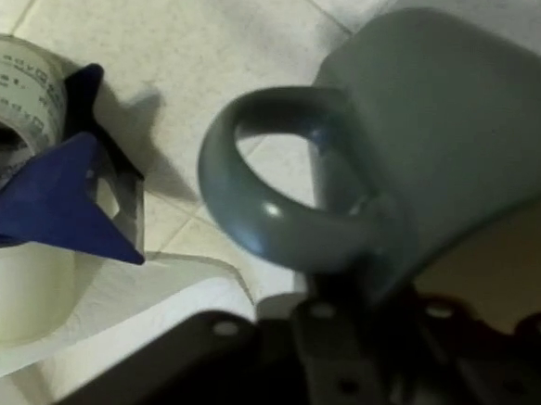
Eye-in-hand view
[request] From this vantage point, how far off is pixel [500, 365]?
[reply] 11 centimetres
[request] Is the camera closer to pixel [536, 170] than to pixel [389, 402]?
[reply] no
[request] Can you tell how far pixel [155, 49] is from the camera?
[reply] 26 centimetres
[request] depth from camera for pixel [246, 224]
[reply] 14 centimetres
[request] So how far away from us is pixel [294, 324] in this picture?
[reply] 12 centimetres
